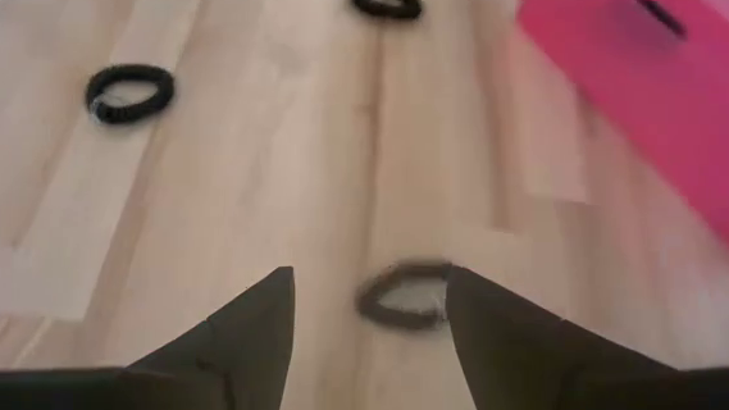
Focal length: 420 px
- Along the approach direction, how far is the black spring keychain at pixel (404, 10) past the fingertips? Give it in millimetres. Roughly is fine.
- 244 millimetres.
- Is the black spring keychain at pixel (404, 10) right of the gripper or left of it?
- Right.
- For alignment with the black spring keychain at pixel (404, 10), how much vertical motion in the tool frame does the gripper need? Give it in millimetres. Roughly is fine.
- Up by 89 millimetres.
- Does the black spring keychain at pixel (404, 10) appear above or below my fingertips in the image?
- Above.
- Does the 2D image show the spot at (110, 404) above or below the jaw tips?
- Below.
